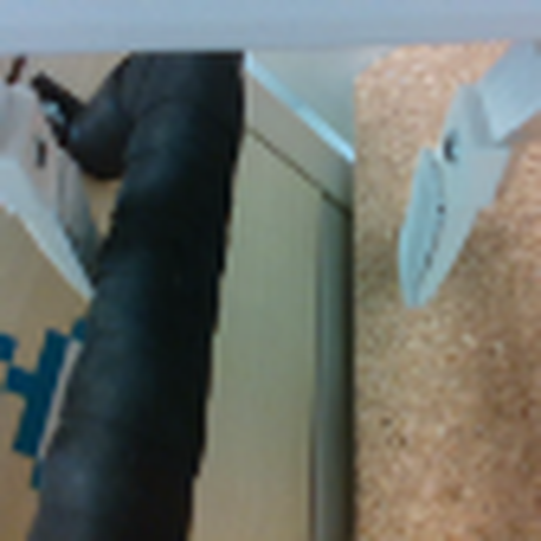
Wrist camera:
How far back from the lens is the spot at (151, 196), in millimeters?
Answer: roughly 160mm
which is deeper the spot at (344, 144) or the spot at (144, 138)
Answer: the spot at (344, 144)
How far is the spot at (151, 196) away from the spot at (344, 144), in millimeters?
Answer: roughly 255mm
